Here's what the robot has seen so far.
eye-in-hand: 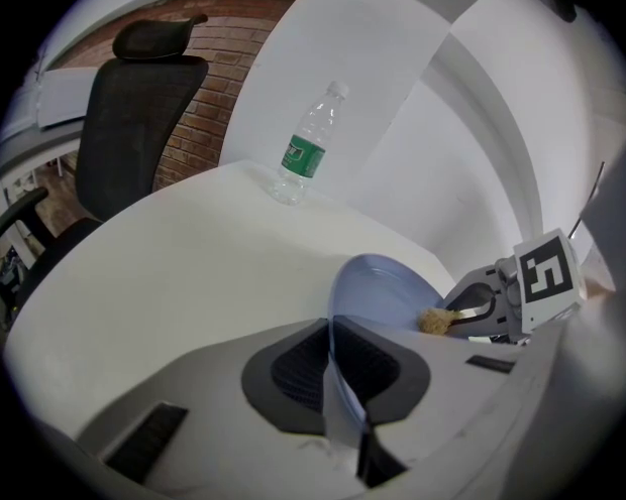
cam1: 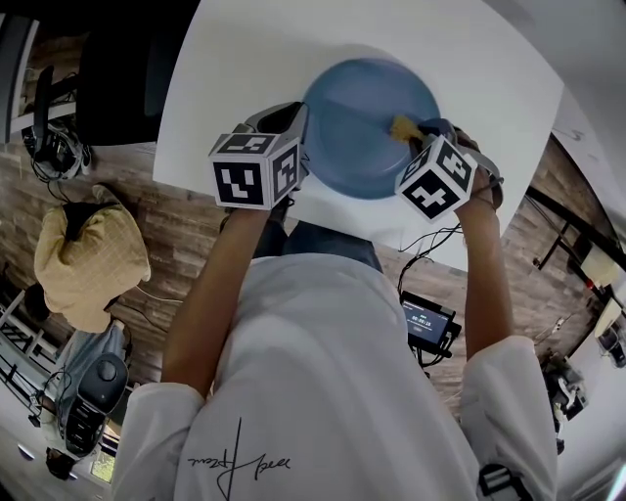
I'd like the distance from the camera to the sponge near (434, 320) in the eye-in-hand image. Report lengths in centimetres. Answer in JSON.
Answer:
{"result_cm": 15.3}
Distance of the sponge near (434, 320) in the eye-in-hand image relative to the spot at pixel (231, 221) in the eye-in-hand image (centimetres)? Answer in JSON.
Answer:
{"result_cm": 28.7}
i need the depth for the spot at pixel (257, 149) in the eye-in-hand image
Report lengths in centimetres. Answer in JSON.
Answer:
{"result_cm": 35.6}
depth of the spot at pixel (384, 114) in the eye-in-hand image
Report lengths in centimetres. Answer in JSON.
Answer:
{"result_cm": 28.5}
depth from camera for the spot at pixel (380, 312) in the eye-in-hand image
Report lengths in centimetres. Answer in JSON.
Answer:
{"result_cm": 16.6}
